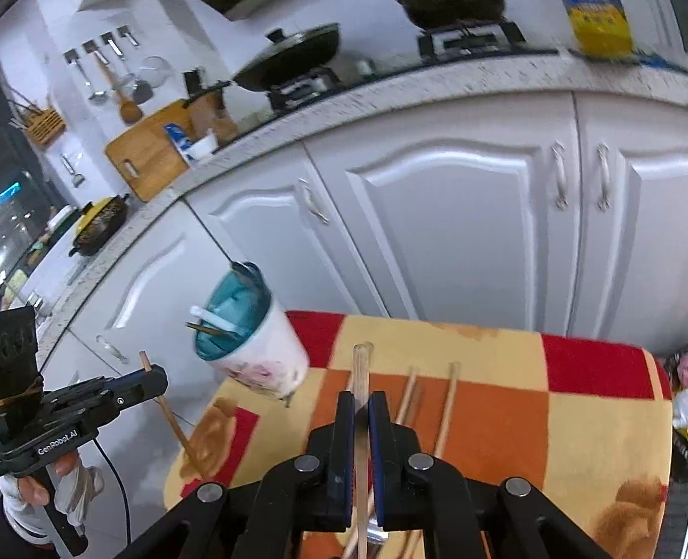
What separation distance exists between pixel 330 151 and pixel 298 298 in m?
0.51

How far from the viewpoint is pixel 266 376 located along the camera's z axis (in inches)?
13.63

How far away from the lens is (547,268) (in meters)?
0.48

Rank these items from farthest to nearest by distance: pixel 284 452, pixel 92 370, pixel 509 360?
pixel 92 370
pixel 284 452
pixel 509 360

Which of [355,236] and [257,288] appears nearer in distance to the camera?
[257,288]

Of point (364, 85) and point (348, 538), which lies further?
point (364, 85)

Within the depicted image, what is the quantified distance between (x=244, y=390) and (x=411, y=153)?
1.448ft

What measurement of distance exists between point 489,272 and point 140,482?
3.378ft

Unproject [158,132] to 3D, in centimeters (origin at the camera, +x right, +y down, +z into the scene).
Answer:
(-67.8, -57.0, 91.5)

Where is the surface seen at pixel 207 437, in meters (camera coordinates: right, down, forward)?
(-0.203, 0.222, 0.379)

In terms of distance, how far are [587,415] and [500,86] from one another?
38.2cm

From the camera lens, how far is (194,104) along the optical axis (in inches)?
35.49

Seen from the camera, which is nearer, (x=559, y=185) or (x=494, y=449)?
(x=494, y=449)

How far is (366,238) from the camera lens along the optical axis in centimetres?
63.4

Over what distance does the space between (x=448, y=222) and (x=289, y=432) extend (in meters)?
0.42

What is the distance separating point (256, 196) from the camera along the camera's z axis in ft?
2.19

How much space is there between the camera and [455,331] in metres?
0.34

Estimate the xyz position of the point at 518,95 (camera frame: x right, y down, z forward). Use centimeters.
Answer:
(22.2, -25.2, 31.1)

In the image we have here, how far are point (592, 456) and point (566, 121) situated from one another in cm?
39.9

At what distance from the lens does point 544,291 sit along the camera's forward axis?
51.7cm

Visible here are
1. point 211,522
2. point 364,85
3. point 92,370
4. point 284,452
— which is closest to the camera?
point 211,522

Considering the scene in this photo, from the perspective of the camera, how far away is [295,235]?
2.357 feet

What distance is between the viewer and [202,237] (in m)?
0.84
